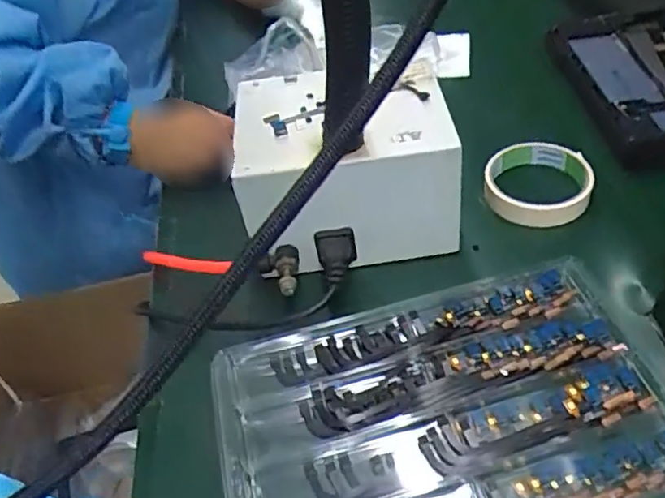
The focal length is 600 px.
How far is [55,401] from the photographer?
83.1 cm

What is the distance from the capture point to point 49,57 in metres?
0.57

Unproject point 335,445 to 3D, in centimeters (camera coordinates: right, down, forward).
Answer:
(0.2, 12.0, 36.7)

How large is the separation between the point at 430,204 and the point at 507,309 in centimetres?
9.3

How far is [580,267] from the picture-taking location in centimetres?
43.1

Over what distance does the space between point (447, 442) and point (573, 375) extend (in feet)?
0.31

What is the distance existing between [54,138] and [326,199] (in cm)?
29.4

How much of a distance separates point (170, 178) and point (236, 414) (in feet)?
0.97

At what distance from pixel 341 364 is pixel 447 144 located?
162mm

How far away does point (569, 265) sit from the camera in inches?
16.95

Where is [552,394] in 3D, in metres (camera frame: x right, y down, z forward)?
(0.138, 0.091, 0.369)

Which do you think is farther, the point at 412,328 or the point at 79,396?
the point at 79,396

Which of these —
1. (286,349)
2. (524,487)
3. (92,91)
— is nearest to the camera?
(524,487)

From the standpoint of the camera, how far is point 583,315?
40.3cm

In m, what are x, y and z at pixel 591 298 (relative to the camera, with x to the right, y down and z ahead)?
(0.182, 0.035, 0.413)

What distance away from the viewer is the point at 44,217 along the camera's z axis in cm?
74.3

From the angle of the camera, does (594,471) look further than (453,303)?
No

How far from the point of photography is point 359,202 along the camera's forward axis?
1.427ft

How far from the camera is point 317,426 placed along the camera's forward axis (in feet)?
1.24

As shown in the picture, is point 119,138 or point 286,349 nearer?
point 286,349

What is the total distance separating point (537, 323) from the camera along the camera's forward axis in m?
0.41

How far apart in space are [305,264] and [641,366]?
0.25m

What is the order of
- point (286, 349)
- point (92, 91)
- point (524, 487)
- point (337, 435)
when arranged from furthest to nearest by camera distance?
1. point (92, 91)
2. point (286, 349)
3. point (337, 435)
4. point (524, 487)
